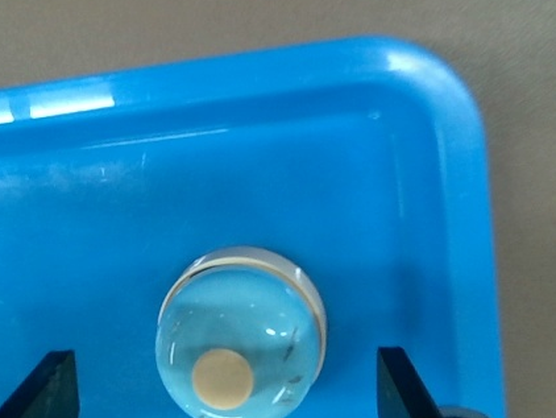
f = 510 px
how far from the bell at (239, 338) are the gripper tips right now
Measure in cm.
Distance is 0.7 centimeters.
